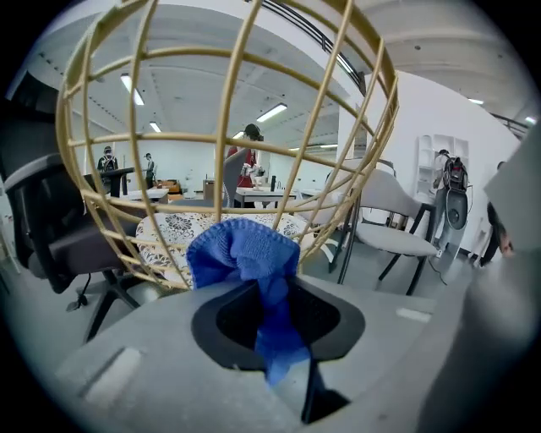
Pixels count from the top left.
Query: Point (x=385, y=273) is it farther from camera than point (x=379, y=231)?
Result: yes
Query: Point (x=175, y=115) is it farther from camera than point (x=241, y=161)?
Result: yes
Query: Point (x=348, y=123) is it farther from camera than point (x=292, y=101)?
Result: no
